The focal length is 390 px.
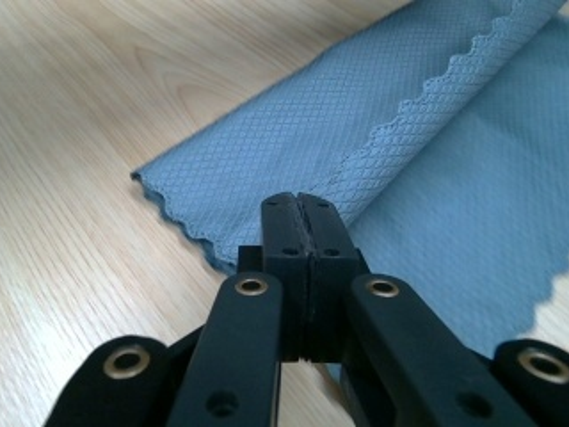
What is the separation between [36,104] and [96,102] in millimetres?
31

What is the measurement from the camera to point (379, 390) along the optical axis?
65 millimetres

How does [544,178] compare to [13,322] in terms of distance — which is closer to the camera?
[13,322]

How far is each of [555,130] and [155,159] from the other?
16.9 centimetres

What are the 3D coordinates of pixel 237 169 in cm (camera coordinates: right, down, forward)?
(-1.6, -1.5, 13.3)

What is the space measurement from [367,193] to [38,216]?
0.405 ft

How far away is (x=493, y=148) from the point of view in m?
0.165

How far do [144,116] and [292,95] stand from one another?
0.069 meters

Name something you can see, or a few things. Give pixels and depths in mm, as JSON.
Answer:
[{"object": "cloth", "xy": [456, 161], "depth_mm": 160}]

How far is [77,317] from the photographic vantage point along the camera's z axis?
0.121 meters

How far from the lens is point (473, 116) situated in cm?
17.6

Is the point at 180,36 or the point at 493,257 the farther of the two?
the point at 180,36

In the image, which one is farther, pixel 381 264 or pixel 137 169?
pixel 137 169

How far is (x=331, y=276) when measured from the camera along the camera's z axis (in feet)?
0.255

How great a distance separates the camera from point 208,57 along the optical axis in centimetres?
20.4

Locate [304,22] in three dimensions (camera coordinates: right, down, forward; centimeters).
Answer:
(1.2, -11.1, 22.4)

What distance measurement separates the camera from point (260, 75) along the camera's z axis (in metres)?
0.195

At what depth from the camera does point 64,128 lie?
172 millimetres
